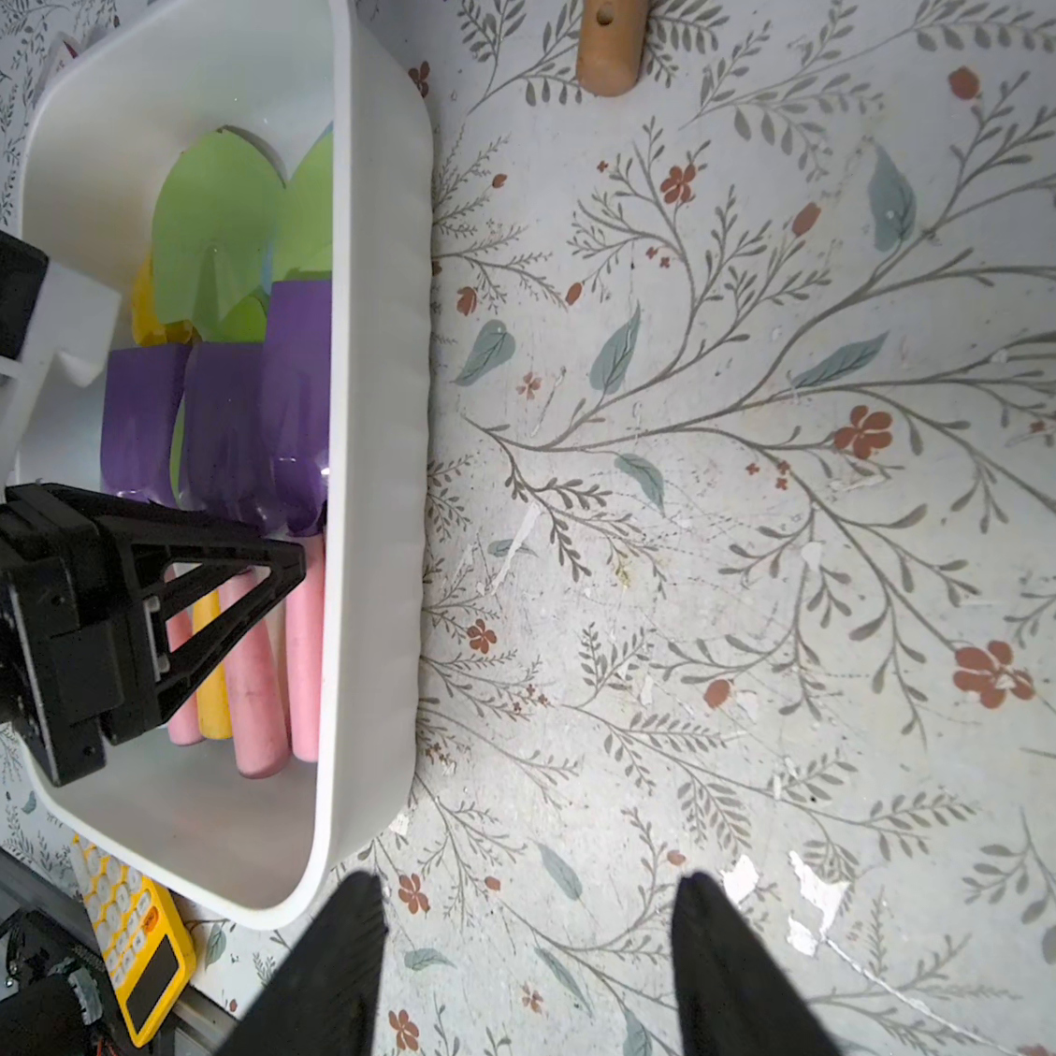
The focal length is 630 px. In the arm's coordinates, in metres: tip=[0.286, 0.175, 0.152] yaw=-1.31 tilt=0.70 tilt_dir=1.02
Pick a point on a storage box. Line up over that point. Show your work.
Storage box: at (271, 67)
Where the gripper would land: (744, 719)
Error right in the picture ≈ -0.196 m
Error up in the picture ≈ 0.258 m
Picture right, in the arm's axes = (cos(yaw), sin(yaw)) = (cos(-1.31), sin(-1.31)) = (0.258, -0.966)
Picture up, in the arm's axes = (-sin(yaw), cos(yaw)) = (0.966, 0.258)
Move = error right × picture right + error up × picture up = -0.196 × (0.258, -0.966) + 0.258 × (0.966, 0.258) = (0.199, 0.256) m
Goal = tip + move = (0.286, 0.175) + (0.199, 0.256) = (0.485, 0.431) m
Distance to move = √(0.199² + 0.256²) = 0.324 m
Lined up before moving (within 0.02 m)? 0.324 ≥ 0.02, so no
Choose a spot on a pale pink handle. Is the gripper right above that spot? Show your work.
Pale pink handle: at (302, 711)
Where the gripper would land: (744, 719)
Error right in the picture ≈ -0.214 m
Error up in the picture ≈ -0.019 m
Picture right, in the arm's axes = (cos(yaw), sin(yaw)) = (cos(-1.31), sin(-1.31)) = (0.258, -0.966)
Picture up, in the arm's axes = (-sin(yaw), cos(yaw)) = (0.966, 0.258)
Move = error right × picture right + error up × picture up = -0.214 × (0.258, -0.966) + (-0.019) × (0.966, 0.258) = (-0.074, 0.202) m
Goal = tip + move = (0.286, 0.175) + (-0.074, 0.202) = (0.212, 0.377) m
Distance to move = √((-0.074)² + 0.202²) = 0.215 m
Lined up (within 0.02 m)? 0.215 ≥ 0.02, so no
